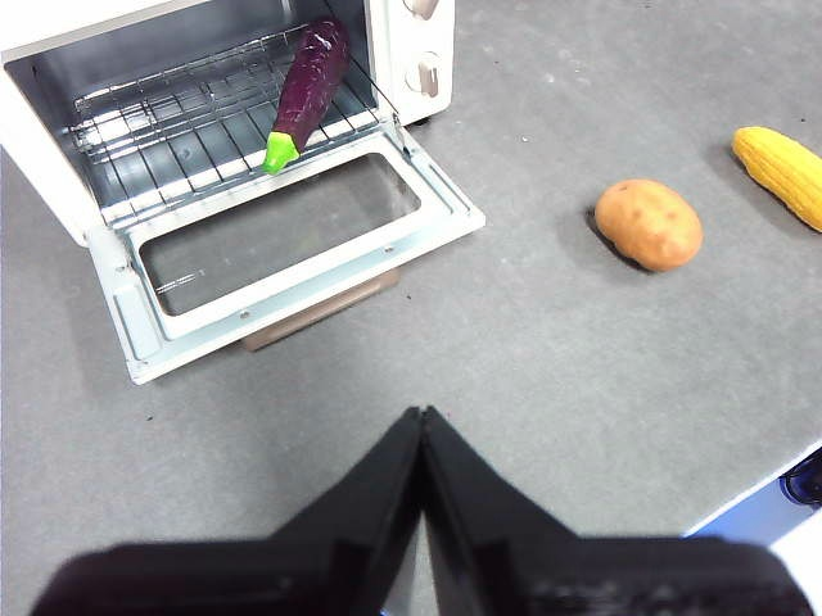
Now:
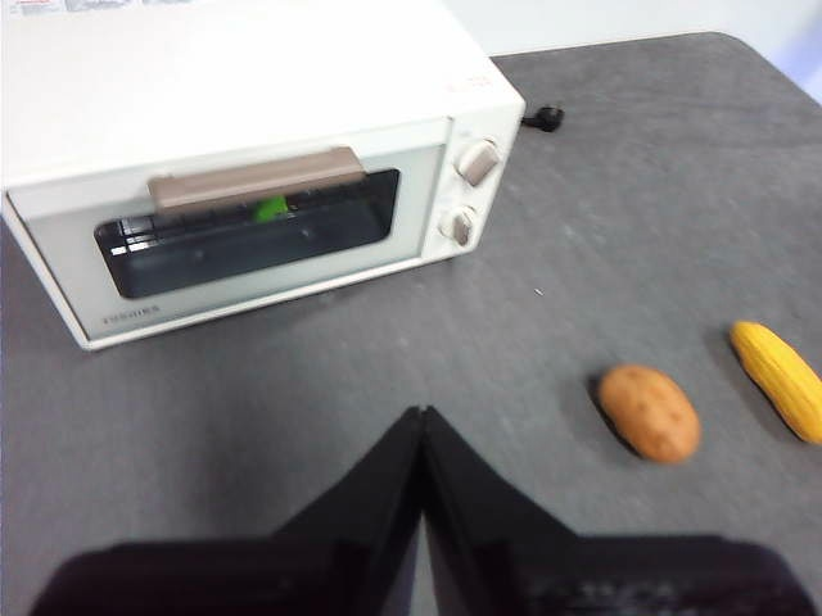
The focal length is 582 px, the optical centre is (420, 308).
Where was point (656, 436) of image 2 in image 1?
[656, 240]
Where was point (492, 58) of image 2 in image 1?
out of view
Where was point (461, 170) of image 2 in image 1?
[409, 4]
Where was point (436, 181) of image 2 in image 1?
[387, 17]
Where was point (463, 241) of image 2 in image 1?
[433, 93]
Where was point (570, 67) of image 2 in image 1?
out of view
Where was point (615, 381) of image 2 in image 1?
[608, 198]
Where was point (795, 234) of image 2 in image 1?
[793, 44]
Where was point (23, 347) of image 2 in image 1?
[28, 264]
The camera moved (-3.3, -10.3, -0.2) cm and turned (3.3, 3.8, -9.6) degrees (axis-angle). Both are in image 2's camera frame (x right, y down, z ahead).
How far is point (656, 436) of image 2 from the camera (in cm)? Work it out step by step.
Match in image 1: (656, 240)
Lens distortion: small
Without the rotation = (656, 240) rotated by (-3.3, -3.8, 9.6) degrees = (617, 311)
Shift in y = 311 - 436 = -125 px
Pixels from centre = 311 - 308 = 3 px
Depth = (focal length × move down - pixels from centre × move ahead) / shift = (582 × (-10.3) - 3 × (-0.2)) / (-125) = (-5994.6 - (-0.6)) / (-125) = -5994 / (-125) = 48.0 cm
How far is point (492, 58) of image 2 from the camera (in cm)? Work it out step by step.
Match in image 1: out of view, so can't triangulate
Depth ≈ 87.3 cm
